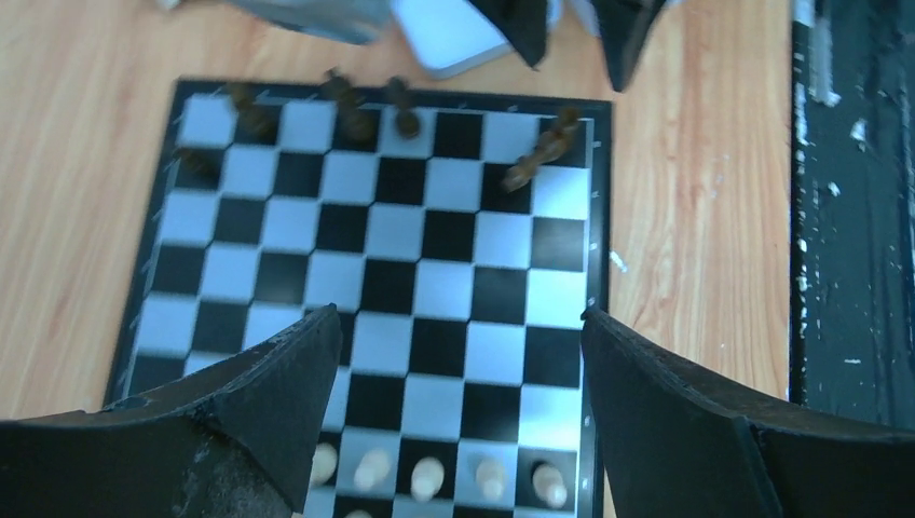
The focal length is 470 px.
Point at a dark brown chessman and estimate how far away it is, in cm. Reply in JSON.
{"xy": [398, 89], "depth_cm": 27.6}
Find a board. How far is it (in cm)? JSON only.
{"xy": [379, 227], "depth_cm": 27.5}
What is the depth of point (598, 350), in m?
0.13
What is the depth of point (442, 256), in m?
0.27
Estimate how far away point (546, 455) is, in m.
0.25
